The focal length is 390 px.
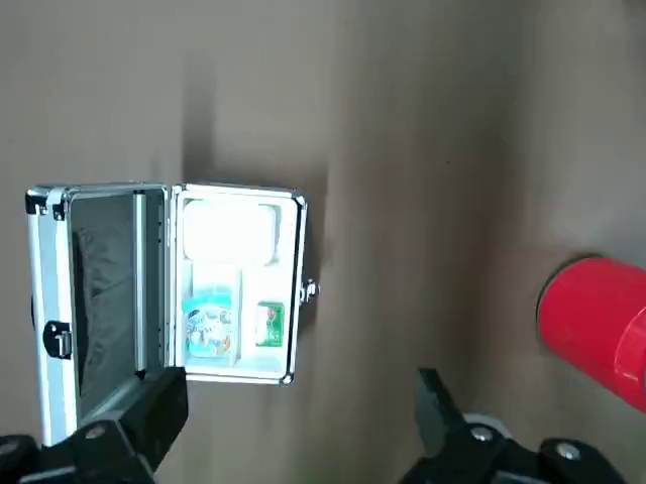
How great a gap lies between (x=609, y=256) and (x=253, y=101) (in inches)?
24.31

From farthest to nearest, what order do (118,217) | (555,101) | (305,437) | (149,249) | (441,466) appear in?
(305,437)
(555,101)
(149,249)
(118,217)
(441,466)

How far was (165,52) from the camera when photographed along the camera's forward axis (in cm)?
53.9

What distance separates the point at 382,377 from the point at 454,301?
17.5 cm

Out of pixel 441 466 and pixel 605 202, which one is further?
pixel 605 202

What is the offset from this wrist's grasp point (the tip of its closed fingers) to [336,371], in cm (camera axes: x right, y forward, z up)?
(2.8, 49.3, -15.5)

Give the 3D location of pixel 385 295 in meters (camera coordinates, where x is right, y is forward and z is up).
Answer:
(0.097, 0.628, -0.078)

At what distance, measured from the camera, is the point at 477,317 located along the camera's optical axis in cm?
64.5

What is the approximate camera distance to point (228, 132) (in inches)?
22.22

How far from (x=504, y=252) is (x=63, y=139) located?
68.4 cm

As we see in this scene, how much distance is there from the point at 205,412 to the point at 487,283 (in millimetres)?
511

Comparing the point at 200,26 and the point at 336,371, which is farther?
the point at 336,371

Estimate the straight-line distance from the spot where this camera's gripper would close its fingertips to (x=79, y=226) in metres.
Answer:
0.299

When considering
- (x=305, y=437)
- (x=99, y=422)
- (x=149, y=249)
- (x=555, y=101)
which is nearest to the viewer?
(x=99, y=422)

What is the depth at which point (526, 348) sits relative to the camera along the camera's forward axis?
0.662 m

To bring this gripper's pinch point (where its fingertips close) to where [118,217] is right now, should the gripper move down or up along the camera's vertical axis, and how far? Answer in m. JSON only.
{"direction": "up", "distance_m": 0.083}

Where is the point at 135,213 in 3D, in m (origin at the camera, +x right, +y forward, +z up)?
(-0.217, 0.448, 0.039)

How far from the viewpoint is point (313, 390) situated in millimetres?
653

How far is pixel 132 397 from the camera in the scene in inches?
17.79

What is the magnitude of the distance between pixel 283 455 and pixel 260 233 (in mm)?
422

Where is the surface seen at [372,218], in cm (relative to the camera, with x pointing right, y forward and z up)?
(7.4, 60.2, 4.5)

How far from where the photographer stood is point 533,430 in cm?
69.5

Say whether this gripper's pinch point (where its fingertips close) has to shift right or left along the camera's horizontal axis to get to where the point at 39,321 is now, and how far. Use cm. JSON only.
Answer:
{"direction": "left", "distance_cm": 22.5}

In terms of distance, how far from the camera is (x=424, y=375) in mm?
152

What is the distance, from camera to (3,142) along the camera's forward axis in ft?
1.796

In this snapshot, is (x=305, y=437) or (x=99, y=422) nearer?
(x=99, y=422)

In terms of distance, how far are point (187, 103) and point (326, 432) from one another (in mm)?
571
